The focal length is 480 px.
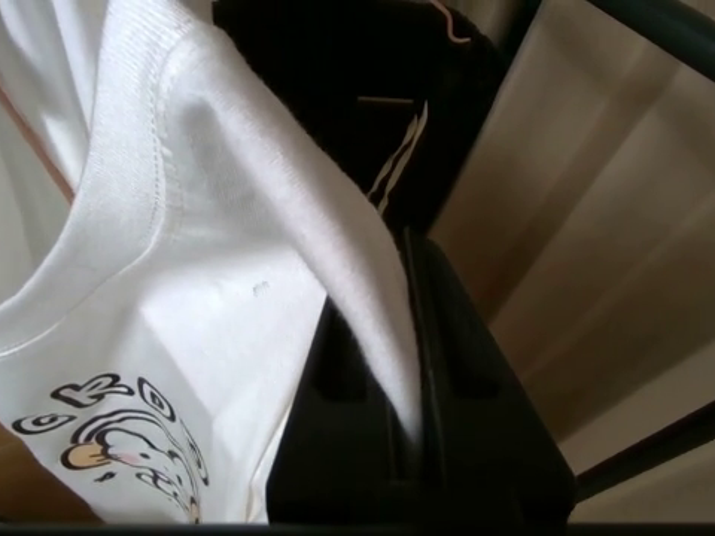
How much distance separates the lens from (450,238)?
0.784 meters

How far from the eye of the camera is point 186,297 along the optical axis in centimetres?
16.5

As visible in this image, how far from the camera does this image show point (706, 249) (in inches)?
17.37

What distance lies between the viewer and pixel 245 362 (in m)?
0.161

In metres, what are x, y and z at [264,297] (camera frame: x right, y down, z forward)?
(-0.029, 0.009, 0.150)

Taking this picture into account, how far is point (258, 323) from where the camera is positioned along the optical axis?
0.154m

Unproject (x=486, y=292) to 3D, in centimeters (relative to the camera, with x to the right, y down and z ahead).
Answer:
(20.0, 3.8, 75.2)

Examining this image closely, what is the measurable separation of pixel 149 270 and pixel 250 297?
0.124 feet

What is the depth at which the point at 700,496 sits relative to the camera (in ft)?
1.846

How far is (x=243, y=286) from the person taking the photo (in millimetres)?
153

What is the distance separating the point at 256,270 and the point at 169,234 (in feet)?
0.093

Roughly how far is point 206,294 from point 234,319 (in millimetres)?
13

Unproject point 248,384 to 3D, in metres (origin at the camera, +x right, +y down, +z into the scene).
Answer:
(-0.037, 0.040, 0.162)

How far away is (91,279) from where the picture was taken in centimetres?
16.3

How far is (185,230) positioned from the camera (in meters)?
0.142

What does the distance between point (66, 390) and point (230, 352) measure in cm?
8.9

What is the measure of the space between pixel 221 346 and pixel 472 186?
59.3 centimetres
